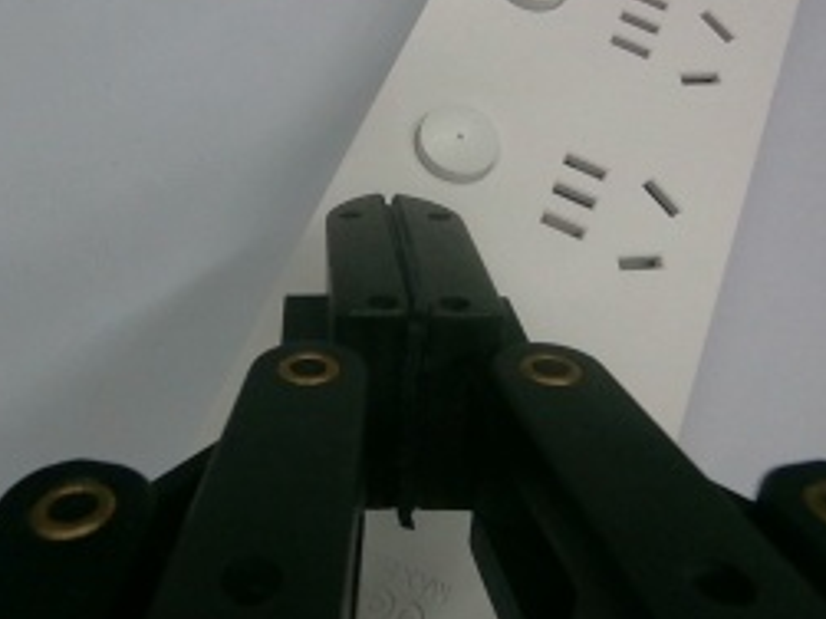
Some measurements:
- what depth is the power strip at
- The camera is 0.13 meters from the power strip.
